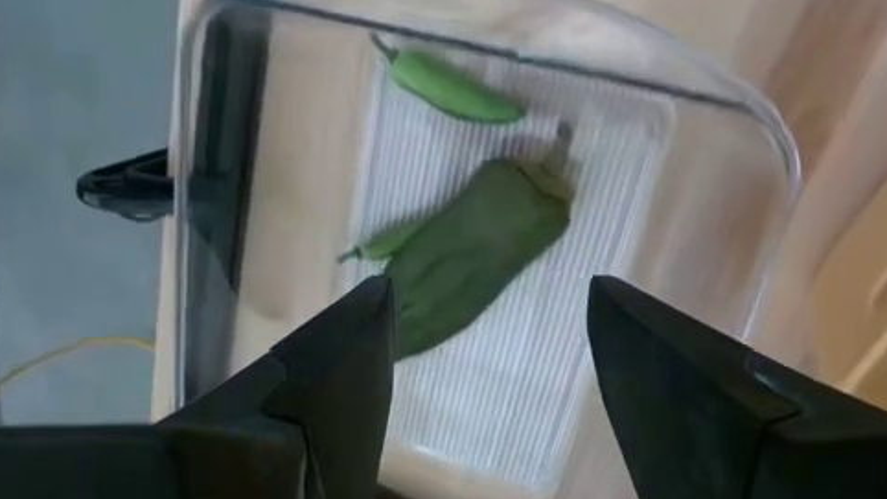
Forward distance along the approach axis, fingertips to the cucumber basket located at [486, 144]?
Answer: 0.15 meters ahead.
